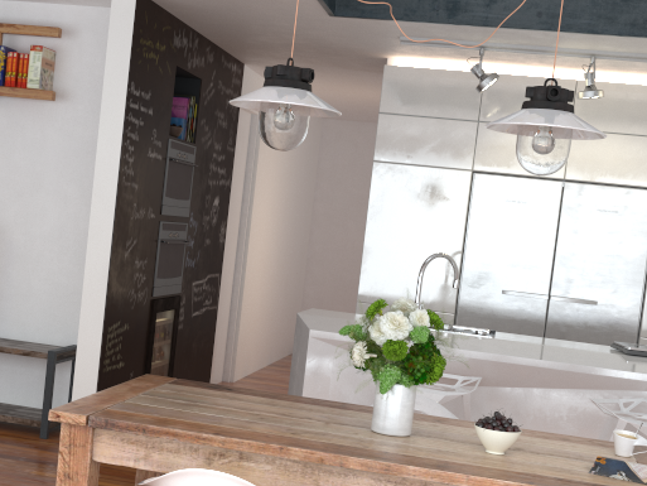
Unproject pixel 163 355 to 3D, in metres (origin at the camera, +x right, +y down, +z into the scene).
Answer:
(-1.03, 0.72, 7.12)

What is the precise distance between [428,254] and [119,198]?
217 cm

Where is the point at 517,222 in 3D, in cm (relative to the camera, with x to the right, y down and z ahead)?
(122, -12, 715)

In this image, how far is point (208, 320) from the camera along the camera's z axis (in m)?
8.19

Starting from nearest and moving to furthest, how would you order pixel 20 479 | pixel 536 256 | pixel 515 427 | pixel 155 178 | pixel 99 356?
pixel 515 427, pixel 20 479, pixel 99 356, pixel 155 178, pixel 536 256

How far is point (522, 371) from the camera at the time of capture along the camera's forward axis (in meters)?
5.26

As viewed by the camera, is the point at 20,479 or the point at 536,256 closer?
the point at 20,479

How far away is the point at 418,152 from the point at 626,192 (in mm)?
1300

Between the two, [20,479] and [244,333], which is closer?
[20,479]

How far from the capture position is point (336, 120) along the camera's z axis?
39.3ft

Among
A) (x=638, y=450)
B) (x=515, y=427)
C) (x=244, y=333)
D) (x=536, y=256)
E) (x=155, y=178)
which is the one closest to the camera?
(x=515, y=427)

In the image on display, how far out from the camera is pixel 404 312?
3632 millimetres

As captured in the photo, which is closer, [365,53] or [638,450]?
[638,450]

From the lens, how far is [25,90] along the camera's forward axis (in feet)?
21.3

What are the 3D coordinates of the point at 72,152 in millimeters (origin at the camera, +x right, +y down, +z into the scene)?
(-1491, -540, 6593)

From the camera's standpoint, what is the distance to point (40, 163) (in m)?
6.63

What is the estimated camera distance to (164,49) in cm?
650

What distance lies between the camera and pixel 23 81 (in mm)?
6482

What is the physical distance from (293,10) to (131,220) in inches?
57.3

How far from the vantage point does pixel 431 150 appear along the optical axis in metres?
7.23

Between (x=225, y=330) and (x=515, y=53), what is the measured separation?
357cm

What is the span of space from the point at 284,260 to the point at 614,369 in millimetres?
5887

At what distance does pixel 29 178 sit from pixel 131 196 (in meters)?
0.82
